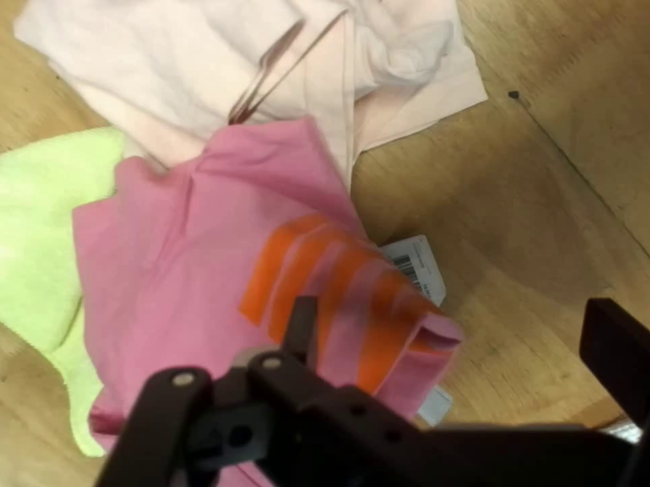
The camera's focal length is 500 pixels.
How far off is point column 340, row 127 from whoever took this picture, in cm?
24.3 centimetres

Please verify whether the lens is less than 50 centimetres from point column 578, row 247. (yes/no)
Yes

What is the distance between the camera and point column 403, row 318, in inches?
7.1 inches

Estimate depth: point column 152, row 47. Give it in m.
0.225 metres

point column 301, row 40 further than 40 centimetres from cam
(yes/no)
No

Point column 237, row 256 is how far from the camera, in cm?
21.0 centimetres

